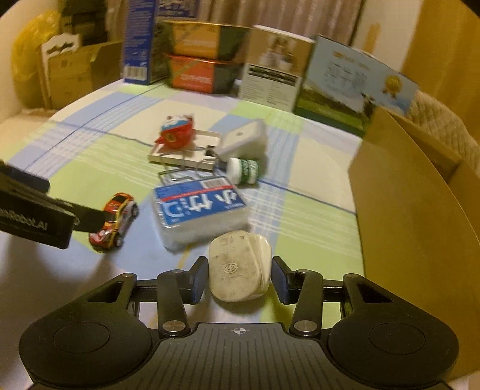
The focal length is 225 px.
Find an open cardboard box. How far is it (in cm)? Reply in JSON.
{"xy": [420, 210], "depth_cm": 13.8}
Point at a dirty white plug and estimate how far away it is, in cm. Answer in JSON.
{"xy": [239, 267], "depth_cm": 12.7}
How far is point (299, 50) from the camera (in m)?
0.375
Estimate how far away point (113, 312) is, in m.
0.057
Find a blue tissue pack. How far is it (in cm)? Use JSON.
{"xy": [201, 210], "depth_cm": 18.8}
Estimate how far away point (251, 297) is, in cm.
12.6
